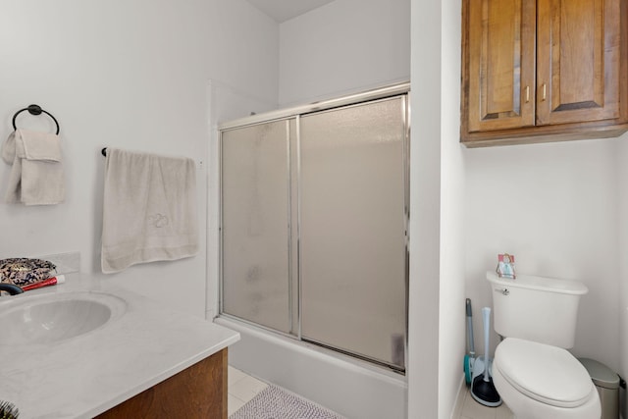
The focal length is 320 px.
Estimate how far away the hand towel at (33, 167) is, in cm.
131.7
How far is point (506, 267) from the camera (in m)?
1.81
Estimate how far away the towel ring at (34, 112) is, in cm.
137.3
